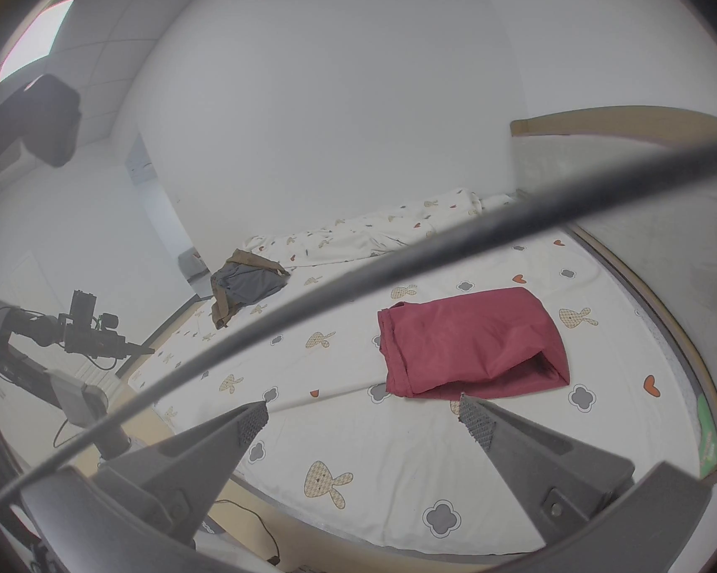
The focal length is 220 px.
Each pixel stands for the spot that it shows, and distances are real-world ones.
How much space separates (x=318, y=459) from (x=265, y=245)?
1503mm

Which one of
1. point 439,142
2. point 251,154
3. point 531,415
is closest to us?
point 531,415

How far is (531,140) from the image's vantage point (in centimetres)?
67.7

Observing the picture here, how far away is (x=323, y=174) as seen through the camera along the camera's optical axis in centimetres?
134.1

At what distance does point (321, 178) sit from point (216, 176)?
1.014 m

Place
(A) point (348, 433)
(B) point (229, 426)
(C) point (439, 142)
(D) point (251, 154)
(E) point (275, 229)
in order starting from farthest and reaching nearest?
(E) point (275, 229), (D) point (251, 154), (C) point (439, 142), (A) point (348, 433), (B) point (229, 426)

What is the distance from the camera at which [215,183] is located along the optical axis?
5.246 ft

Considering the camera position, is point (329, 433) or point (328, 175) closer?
point (329, 433)

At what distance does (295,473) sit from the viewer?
0.276 m

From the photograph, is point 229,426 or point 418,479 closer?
point 229,426

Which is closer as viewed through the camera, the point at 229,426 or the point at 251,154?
the point at 229,426

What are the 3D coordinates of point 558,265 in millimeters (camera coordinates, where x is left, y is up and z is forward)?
(-549, 66, 460)

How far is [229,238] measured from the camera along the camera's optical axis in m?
1.911

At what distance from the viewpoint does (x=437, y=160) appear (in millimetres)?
1112

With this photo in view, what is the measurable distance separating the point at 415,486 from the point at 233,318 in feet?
3.076

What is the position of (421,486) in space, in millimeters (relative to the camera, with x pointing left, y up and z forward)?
(-83, -265, 213)

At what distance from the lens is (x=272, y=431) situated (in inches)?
14.12

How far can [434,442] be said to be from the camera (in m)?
0.259

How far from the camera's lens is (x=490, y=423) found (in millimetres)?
67

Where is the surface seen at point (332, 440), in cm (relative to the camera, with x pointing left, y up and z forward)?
(4.6, -26.0, 31.5)

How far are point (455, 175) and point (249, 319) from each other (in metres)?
1.315

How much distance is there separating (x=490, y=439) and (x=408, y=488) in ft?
0.851

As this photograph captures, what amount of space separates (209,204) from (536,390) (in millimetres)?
2437
